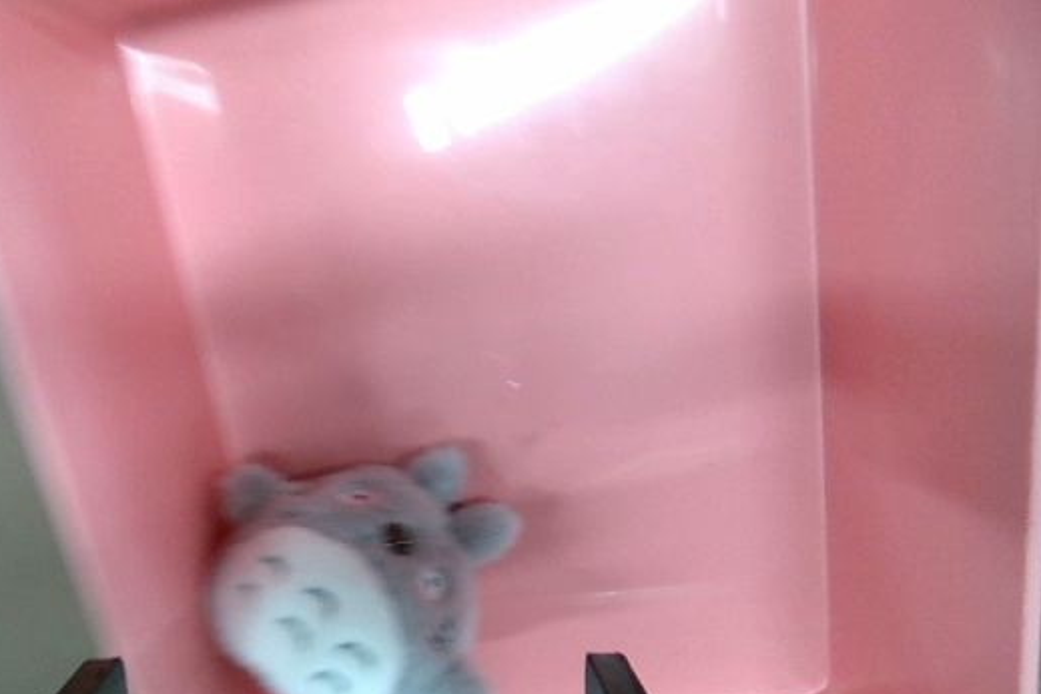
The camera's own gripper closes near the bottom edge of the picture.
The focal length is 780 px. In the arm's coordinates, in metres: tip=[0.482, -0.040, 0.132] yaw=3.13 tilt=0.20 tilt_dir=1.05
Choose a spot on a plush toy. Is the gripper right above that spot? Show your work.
Plush toy: at (343, 582)
Going straight down, the gripper lands at: (411, 439)
Gap right in the picture ≈ -0.017 m
Gap up in the picture ≈ -0.026 m
Picture right, in the arm's axes = (cos(yaw), sin(yaw)) = (cos(3.13), sin(3.13)) = (-1.000, 0.012)
Picture up, in the arm's axes = (-sin(yaw), cos(yaw)) = (-0.012, -1.000)
Move = gap right × picture right + gap up × picture up = -0.017 × (-1.000, 0.012) + (-0.026) × (-0.012, -1.000) = (0.017, 0.026) m
New position = tip + move = (0.482, -0.040) + (0.017, 0.026) = (0.499, -0.014) m
Distance to move = √(0.017² + 0.026²) = 0.031 m
Lined up (within 0.02 m)? 0.031 ≥ 0.02, so no
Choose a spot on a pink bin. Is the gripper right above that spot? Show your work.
Pink bin: at (640, 201)
Going straight down, the gripper lands at: (411, 439)
Gap right in the picture ≈ 0.078 m
Gap up in the picture ≈ 0.088 m
Picture right, in the arm's axes = (cos(yaw), sin(yaw)) = (cos(3.13), sin(3.13)) = (-1.000, 0.012)
Picture up, in the arm's axes = (-sin(yaw), cos(yaw)) = (-0.012, -1.000)
Move = gap right × picture right + gap up × picture up = 0.078 × (-1.000, 0.012) + 0.088 × (-0.012, -1.000) = (-0.079, -0.087) m
New position = tip + move = (0.482, -0.040) + (-0.079, -0.087) = (0.403, -0.127) m
Distance to move = √((-0.079)² + (-0.087)²) = 0.118 m
Lined up (within 0.02 m)? 0.118 ≥ 0.02, so no
